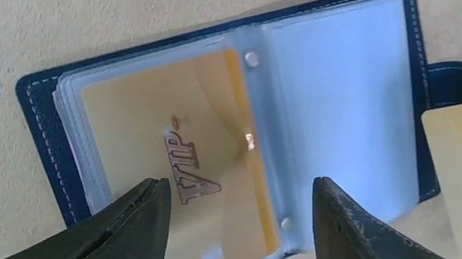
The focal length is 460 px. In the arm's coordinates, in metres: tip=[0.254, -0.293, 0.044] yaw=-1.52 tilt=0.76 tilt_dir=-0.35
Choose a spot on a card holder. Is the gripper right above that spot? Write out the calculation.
Card holder: pixel (265, 101)
Going straight down, the gripper lands at: (220, 169)
Gap right in the image ≈ 0.017 m
Gap up in the image ≈ 0.025 m
Image right, in the arm's axes = (cos(yaw), sin(yaw)) = (cos(-1.52), sin(-1.52)) = (0.051, -0.999)
Image up, in the arm's axes = (-sin(yaw), cos(yaw)) = (0.999, 0.051)
Move = gap right · image right + gap up · image up = 0.017 · (0.051, -0.999) + 0.025 · (0.999, 0.051) = (0.026, -0.016) m
New position = tip + move = (0.254, -0.293) + (0.026, -0.016) = (0.280, -0.309) m
Length of the move = √(0.026² + (-0.016)²) = 0.031 m
Lined up (within 0.02 m)? 0.031 ≥ 0.02, so no
